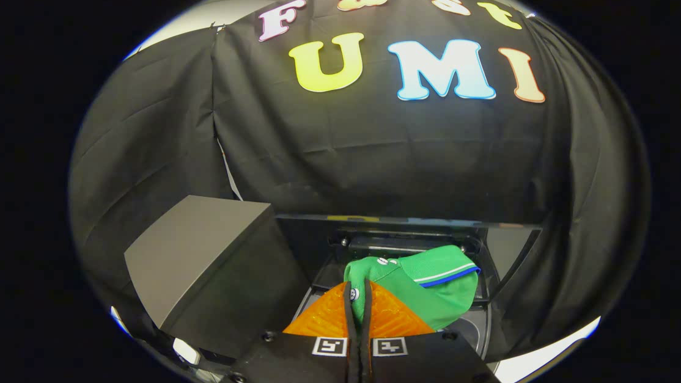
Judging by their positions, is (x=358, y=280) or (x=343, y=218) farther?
(x=343, y=218)

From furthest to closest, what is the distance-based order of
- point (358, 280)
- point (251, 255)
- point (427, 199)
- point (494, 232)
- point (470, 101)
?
point (427, 199), point (470, 101), point (251, 255), point (494, 232), point (358, 280)

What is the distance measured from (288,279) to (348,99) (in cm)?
71.2

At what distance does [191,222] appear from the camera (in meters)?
0.332

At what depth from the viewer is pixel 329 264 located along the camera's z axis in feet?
1.011

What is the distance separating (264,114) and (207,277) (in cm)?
83.3

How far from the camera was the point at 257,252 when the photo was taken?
0.963 ft

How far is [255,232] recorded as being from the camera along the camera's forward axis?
0.969 feet

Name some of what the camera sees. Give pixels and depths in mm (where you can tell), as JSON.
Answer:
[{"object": "green garment", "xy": [436, 281]}, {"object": "washing machine", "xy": [486, 337]}, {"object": "grey box-like block", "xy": [205, 263], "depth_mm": 214}]

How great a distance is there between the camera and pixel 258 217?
0.307 metres

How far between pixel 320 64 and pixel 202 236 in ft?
2.625

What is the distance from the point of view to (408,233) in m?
0.228

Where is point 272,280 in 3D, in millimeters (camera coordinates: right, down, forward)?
(-125, 176, 310)

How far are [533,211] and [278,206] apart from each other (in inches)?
50.84

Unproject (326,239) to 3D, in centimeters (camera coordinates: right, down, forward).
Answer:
(-2.1, 7.8, 28.0)

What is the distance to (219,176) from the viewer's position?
2.989 feet

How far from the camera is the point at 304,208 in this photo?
0.996 meters

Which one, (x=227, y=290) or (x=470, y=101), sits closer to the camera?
(x=227, y=290)
